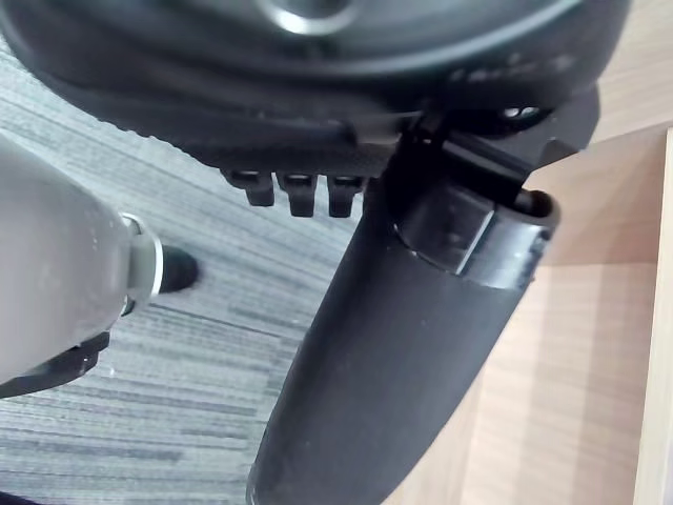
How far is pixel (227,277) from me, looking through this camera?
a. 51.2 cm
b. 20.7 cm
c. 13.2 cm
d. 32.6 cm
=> a
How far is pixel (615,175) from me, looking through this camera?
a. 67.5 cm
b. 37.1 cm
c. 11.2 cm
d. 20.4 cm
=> b
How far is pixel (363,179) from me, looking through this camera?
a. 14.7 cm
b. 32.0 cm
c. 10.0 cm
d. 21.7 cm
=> c
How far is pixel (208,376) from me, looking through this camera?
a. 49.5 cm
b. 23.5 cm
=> a
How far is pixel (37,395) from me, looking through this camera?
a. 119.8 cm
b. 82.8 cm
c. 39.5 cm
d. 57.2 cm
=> c
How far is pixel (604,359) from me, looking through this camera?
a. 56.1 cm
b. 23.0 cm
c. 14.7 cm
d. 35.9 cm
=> a
